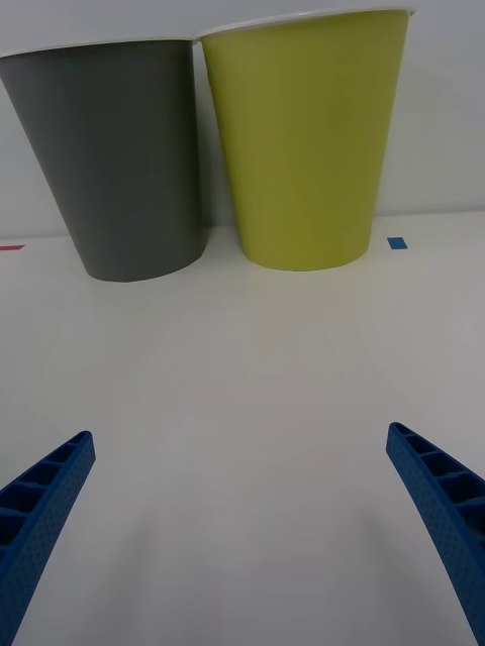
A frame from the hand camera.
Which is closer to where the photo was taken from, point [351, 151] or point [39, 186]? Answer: point [351, 151]
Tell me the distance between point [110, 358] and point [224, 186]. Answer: 32.4 centimeters
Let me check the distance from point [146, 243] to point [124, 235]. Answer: 2.4 centimeters
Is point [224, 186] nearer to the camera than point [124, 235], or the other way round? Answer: point [124, 235]
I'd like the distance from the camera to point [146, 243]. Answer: 44.1 centimeters
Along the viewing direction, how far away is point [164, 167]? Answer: 40.8 centimeters
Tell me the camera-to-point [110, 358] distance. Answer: 33.7 centimeters
